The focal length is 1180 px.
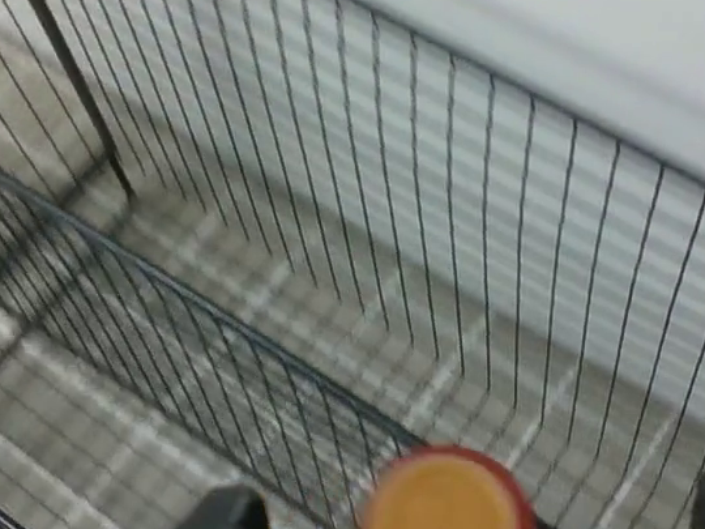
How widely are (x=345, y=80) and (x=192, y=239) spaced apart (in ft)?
0.556

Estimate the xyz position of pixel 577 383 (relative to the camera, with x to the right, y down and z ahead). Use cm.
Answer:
(10.3, 5.4, 53.3)

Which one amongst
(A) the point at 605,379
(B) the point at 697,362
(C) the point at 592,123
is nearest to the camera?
(C) the point at 592,123

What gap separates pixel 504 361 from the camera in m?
0.546

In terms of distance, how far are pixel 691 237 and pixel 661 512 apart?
0.159 metres

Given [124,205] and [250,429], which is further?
[124,205]

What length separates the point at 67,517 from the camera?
0.535m

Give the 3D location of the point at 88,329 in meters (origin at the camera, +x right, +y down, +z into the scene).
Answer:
(-0.125, 0.031, 0.575)

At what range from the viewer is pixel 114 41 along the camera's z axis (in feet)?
1.842

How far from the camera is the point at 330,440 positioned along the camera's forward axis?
0.538 m

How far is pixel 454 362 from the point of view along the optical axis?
0.550 m

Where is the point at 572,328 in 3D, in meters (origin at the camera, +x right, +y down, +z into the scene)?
(0.097, 0.028, 0.518)

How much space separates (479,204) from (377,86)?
2.63 inches

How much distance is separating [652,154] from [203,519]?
0.288 m

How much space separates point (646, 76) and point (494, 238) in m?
0.150

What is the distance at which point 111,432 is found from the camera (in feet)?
1.812

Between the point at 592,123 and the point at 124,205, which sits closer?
the point at 592,123

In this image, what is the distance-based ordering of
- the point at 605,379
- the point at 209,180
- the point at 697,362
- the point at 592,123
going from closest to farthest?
the point at 592,123
the point at 697,362
the point at 605,379
the point at 209,180

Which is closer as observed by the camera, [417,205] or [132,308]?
[417,205]

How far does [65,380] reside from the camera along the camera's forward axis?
0.570 meters

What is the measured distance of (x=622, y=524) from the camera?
0.504m

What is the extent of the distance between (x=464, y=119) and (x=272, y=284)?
17.8cm

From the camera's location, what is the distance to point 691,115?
14.07 inches
